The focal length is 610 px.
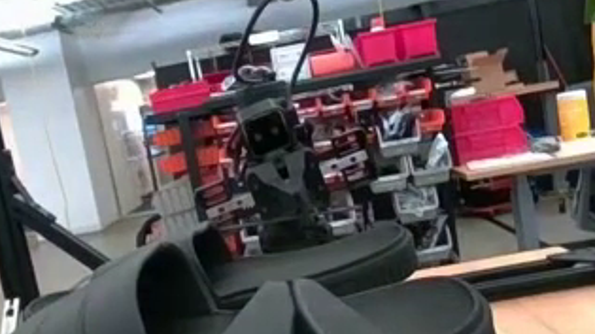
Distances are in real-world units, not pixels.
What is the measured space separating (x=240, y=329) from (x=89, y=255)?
0.713 m

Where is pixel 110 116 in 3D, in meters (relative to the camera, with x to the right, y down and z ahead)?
(-1.574, -0.426, 4.979)

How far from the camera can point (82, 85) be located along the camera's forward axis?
4907 mm

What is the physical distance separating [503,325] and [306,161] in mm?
293

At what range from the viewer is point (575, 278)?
768mm

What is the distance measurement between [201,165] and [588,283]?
1973mm

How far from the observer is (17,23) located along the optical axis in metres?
4.659

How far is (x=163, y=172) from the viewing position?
304.5 centimetres

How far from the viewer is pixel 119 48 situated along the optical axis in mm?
4946

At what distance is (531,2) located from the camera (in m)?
4.269

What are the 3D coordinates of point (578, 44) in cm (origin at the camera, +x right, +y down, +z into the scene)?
(181.4, -79.4, 424.9)

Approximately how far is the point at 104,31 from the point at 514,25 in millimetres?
3092

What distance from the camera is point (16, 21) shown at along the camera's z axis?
4654 millimetres

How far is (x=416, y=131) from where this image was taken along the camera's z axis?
2.309 metres

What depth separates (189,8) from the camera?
16.436ft

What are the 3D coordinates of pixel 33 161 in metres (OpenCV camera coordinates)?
(-2.187, -0.049, 4.812)
